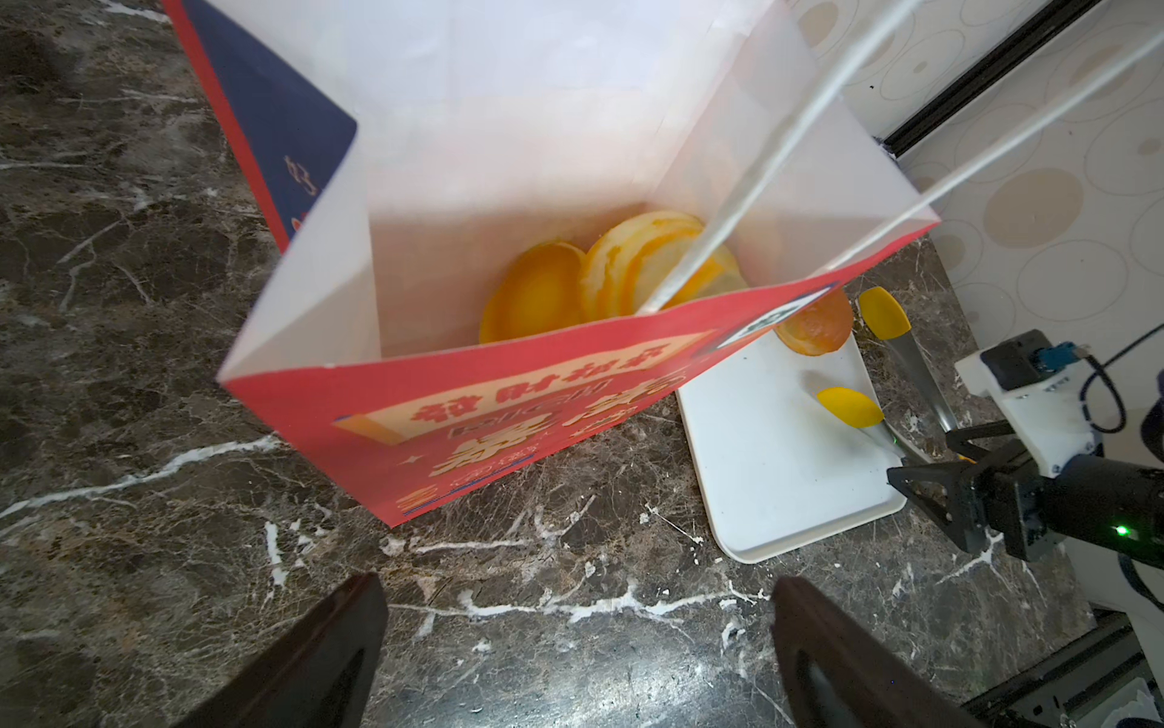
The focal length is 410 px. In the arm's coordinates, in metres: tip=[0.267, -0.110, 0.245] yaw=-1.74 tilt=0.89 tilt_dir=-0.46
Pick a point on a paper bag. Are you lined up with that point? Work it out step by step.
Paper bag: at (438, 134)
Where the gripper would land if it went straight down: (475, 551)
Offset right in the picture ≈ -0.046 m
Offset up in the picture ≈ 0.141 m
Picture right, in the arm's axes = (cos(yaw), sin(yaw)) = (cos(-1.74), sin(-1.74)) = (-0.168, -0.986)
Picture up, in the arm's axes = (-sin(yaw), cos(yaw)) = (0.986, -0.168)
Move = offset right × picture right + offset up × picture up = -0.046 × (-0.168, -0.986) + 0.141 × (0.986, -0.168) = (0.147, 0.022) m
New position = tip + move = (0.267, -0.110) + (0.147, 0.022) = (0.414, -0.088) m
Length of the move = √(0.147² + 0.022²) = 0.149 m
Lined up (within 0.02 m)? 0.149 ≥ 0.02, so no
